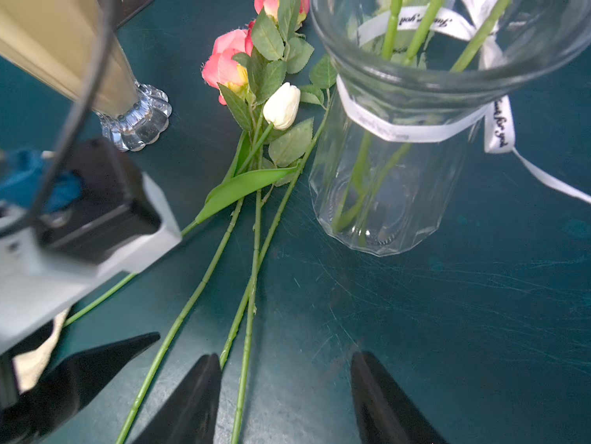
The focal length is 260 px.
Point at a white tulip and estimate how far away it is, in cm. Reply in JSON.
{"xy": [281, 106], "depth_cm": 27.6}
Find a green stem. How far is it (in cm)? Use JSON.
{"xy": [291, 185], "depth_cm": 27.9}
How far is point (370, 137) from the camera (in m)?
0.128
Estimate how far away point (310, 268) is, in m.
0.249
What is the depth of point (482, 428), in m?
0.191
